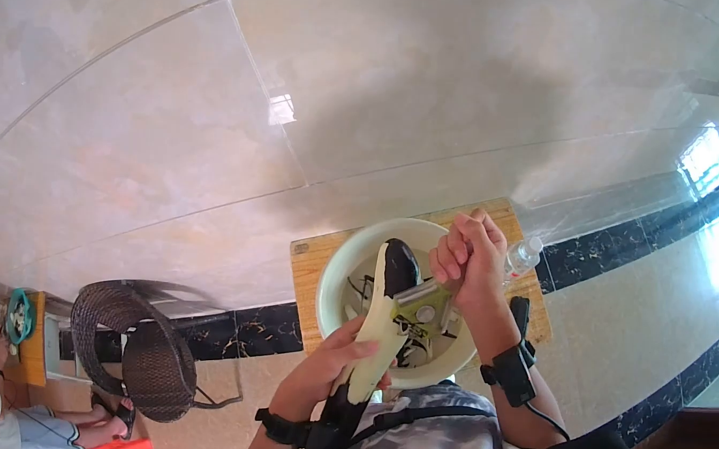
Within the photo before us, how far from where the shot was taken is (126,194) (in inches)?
19.84

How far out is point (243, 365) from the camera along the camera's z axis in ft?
4.734

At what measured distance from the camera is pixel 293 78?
0.379 metres

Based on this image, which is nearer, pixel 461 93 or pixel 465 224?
pixel 465 224

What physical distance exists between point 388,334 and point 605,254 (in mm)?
1792

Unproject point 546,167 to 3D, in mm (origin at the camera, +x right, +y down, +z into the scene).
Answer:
(480, -146, 743)

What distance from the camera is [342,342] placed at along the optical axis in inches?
15.73

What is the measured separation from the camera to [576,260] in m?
1.530

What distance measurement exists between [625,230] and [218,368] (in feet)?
8.146

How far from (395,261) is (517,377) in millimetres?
208

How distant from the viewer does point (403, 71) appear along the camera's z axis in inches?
15.54

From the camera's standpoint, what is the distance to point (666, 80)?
44.1 cm

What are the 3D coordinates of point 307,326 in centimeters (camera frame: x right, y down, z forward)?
(-12.6, 24.8, 77.0)

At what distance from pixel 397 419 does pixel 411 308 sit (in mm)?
202

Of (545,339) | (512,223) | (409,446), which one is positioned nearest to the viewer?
(409,446)

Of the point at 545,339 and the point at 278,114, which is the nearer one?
the point at 278,114

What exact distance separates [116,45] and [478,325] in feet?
1.790

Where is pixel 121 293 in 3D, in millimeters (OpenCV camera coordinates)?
(-869, 249, 952)

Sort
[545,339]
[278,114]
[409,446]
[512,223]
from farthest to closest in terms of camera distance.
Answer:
[512,223], [545,339], [278,114], [409,446]

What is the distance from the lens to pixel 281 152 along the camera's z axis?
50.4 centimetres

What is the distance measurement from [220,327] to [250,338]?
178mm

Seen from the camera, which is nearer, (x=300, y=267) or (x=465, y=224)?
(x=465, y=224)

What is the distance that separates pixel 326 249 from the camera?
842 millimetres
